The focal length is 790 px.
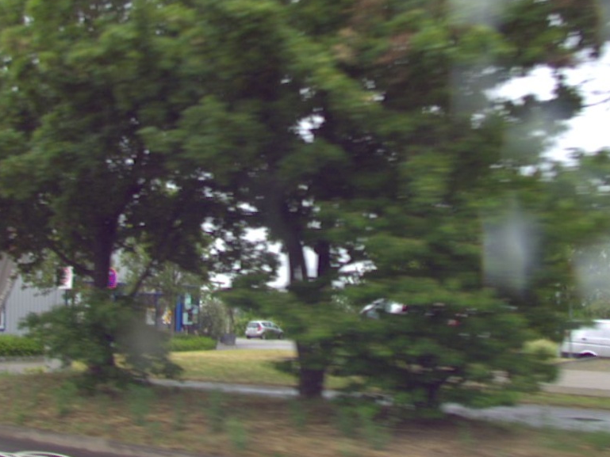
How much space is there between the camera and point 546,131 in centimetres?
781

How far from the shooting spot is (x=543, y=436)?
8.13m

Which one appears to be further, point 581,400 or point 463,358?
point 581,400

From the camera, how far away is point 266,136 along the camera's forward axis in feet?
23.7

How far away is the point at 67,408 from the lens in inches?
369

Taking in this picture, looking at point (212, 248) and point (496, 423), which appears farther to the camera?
point (212, 248)

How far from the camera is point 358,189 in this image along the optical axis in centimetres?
910

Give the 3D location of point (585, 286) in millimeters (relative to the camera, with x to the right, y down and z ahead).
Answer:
(2760, 577, 8166)

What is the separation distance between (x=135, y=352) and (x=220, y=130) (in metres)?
4.23

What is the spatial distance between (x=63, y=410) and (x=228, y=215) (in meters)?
4.49

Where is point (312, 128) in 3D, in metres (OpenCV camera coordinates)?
(0.07, -1.02, 8.61)

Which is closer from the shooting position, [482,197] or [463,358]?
[482,197]

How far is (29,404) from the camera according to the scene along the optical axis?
386 inches

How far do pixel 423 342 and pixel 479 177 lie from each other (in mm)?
1707

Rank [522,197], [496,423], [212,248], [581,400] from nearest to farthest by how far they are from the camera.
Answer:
[522,197] → [496,423] → [581,400] → [212,248]

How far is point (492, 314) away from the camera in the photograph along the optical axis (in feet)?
25.2

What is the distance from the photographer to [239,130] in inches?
265

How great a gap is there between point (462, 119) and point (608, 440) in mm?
3364

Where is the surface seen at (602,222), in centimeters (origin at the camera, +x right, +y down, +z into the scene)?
(251, -4, 705)

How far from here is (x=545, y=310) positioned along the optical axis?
8.33 m

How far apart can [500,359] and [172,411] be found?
4.03 m

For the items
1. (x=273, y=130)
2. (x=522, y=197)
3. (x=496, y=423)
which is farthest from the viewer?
(x=496, y=423)

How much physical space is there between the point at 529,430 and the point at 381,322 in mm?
2135
